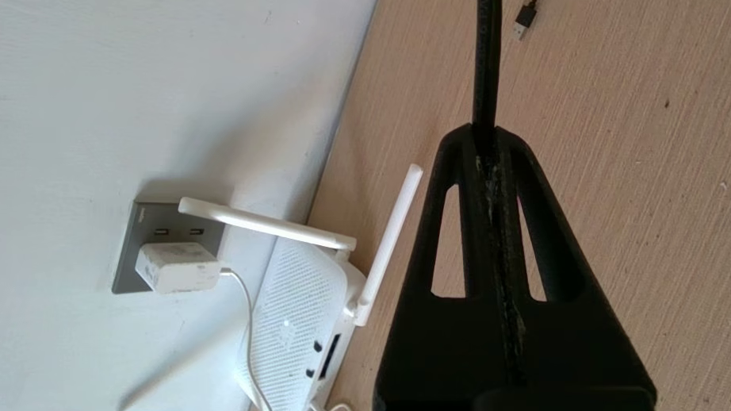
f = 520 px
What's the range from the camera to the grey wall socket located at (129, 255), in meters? 0.44 meters
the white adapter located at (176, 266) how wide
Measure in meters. 0.05 meters
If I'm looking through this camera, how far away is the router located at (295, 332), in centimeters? 51 centimeters
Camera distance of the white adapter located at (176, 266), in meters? 0.43 meters
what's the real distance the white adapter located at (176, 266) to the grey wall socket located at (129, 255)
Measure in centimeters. 4 centimeters
